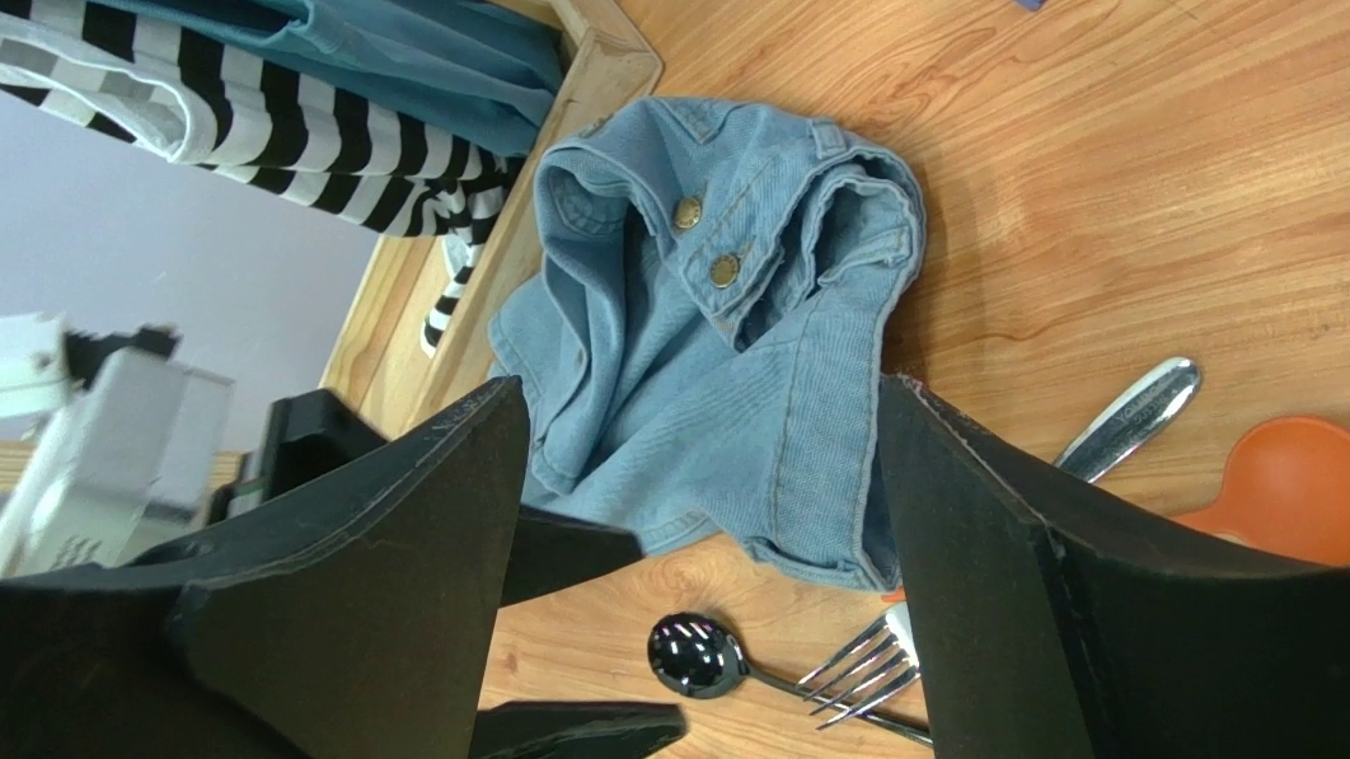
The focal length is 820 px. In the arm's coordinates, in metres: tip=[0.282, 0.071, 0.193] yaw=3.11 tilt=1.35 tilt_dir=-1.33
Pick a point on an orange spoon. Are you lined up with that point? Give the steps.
Orange spoon: at (1293, 493)
Spot straight below the gripper: (1151, 472)
Offset right in the picture ≈ 0.041 m
Offset up in the picture ≈ -0.011 m
Picture right, in the arm's axes = (cos(yaw), sin(yaw)) = (cos(3.11), sin(3.11)) = (-1.000, 0.032)
Picture up, in the arm's axes = (-sin(yaw), cos(yaw)) = (-0.032, -1.000)
Move = offset right · picture right + offset up · picture up = 0.041 · (-1.000, 0.032) + (-0.011) · (-0.032, -1.000) = (-0.041, 0.012) m
New position = tip + move = (0.282, 0.071) + (-0.041, 0.012) = (0.241, 0.083) m
Length of the move = √((-0.041)² + 0.012²) = 0.043 m
Lined up (within 0.02 m)? 0.043 ≥ 0.02, so no
